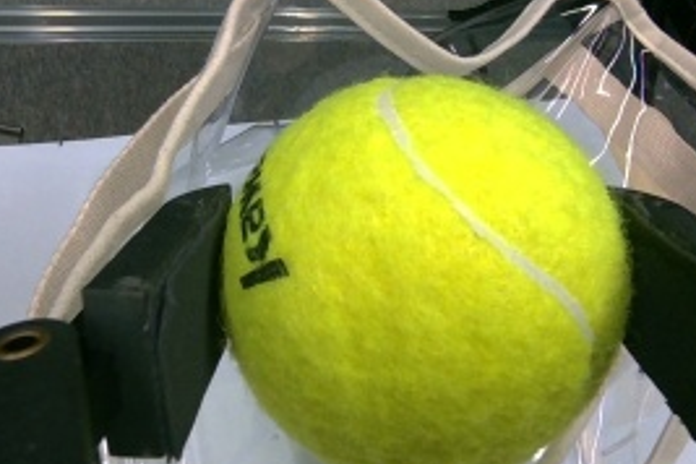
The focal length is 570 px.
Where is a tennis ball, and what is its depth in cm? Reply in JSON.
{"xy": [426, 295], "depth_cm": 7.0}
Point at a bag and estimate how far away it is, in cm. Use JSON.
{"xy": [668, 126], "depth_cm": 29.7}
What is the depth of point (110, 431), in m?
0.07
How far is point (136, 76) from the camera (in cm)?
115.1
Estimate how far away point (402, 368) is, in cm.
7.1
